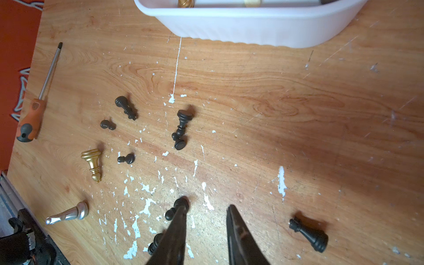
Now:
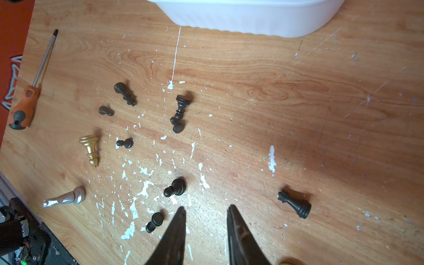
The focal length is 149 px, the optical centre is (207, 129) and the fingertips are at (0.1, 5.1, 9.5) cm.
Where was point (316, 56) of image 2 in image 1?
[329, 67]
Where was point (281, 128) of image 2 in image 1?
[291, 147]
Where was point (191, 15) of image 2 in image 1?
[191, 26]
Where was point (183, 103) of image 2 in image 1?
[184, 119]
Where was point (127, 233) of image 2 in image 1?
[130, 253]
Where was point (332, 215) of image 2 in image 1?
[352, 248]
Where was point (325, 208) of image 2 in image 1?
[344, 239]
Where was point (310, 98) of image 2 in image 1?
[324, 115]
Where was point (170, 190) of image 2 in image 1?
[172, 212]
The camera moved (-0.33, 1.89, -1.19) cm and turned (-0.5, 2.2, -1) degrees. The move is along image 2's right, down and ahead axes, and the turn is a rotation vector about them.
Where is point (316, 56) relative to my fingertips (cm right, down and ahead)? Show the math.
Same point in image 1: (329, 67)
Lens distortion: small
Without the rotation = (329, 67) rotated by (0.5, -2.2, 1) degrees = (321, 69)
Shift in y = 69 - 56 = 13 px
Pixels from centre = 69 - 129 = -60 px
Depth = (focal length * move down - pixels from centre * move ahead) / shift = (149 * 1.89 - (-60) * (-1.19)) / 13 = (281.61 - 71.4) / 13 = 210.21 / 13 = 16.2 cm
Right of the camera ~ 11.9 cm
Down from the camera ~ -7.4 cm
Offset = (right, down, depth) - fingertips = (11.9, -7.4, 16.2) - (0.1, 5.1, 9.5) = (11.8, -12.5, 6.7) cm
If I closed now, would that point be between the fingertips? no
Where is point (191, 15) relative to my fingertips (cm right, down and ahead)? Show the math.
Same point in image 1: (191, 26)
Lens distortion: small
Without the rotation = (191, 26) rotated by (0.5, -2.2, 1) degrees = (187, 23)
Shift in y = 23 - 15 = 8 px, too small to triangulate
Depth by eye ~ 18.2 cm
Right of the camera ~ -1.9 cm
Down from the camera ~ -13.0 cm
Offset = (right, down, depth) - fingertips = (-1.9, -13.0, 18.2) - (0.1, 5.1, 9.5) = (-2.0, -18.1, 8.7) cm
If I closed now, would that point be between the fingertips? no
